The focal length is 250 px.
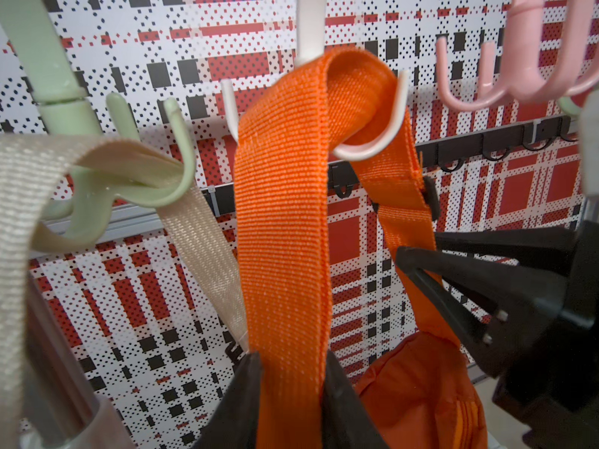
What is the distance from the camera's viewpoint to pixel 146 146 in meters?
0.081

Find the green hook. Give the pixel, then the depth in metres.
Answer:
[60,113], 0.079 metres

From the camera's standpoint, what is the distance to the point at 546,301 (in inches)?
4.55

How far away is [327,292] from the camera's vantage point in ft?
0.234

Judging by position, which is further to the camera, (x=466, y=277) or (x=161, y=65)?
(x=161, y=65)

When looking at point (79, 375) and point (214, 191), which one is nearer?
point (79, 375)

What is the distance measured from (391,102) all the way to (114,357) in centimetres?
43.6

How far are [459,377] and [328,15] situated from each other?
37.7 centimetres

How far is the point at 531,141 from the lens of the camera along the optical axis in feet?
1.348

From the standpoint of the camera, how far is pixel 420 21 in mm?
338

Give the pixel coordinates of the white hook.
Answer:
(367, 149)

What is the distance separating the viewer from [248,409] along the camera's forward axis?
65mm

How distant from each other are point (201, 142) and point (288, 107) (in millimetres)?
257

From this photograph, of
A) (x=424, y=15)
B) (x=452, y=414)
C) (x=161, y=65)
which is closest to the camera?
(x=452, y=414)

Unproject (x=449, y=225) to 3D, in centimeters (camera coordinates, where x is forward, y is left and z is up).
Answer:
(47.4, -27.0, -0.1)

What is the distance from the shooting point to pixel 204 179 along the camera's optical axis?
1.012ft

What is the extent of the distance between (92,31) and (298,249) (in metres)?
0.315

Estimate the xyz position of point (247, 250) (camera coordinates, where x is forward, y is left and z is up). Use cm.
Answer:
(8.6, 1.8, -0.8)

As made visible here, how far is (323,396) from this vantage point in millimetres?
75
